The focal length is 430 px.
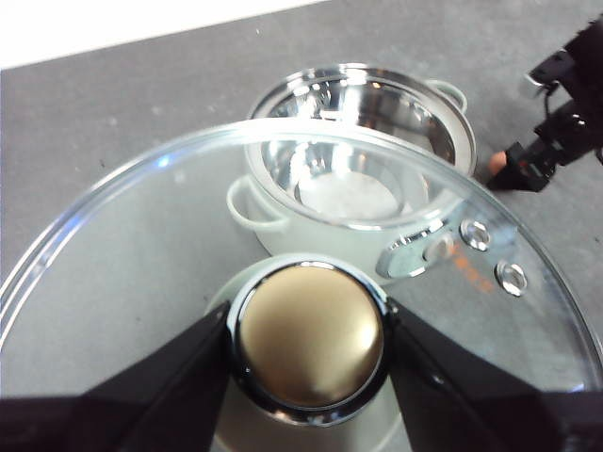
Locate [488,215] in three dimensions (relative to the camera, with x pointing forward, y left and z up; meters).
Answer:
(0.183, -0.077, 0.005)

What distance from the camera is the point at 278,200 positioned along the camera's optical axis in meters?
0.39

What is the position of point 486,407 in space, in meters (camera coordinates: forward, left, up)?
(0.069, -0.029, -0.029)

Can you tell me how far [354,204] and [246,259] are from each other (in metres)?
0.14

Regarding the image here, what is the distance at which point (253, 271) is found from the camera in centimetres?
12.5

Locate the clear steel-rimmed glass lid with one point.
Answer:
(142, 245)

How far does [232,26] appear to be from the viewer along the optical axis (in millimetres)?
790

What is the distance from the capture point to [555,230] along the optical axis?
541 mm

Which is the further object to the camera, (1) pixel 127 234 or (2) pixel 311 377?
(1) pixel 127 234

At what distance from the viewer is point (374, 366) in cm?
10.4

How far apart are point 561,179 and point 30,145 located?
74.1 centimetres

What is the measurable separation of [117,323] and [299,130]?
1.170 feet

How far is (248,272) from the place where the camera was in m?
0.13

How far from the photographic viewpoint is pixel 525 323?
1.533 feet

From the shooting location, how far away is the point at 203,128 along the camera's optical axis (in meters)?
0.64

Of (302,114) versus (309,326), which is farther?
(302,114)

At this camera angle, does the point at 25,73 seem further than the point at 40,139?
Yes

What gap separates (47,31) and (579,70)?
2.459 ft
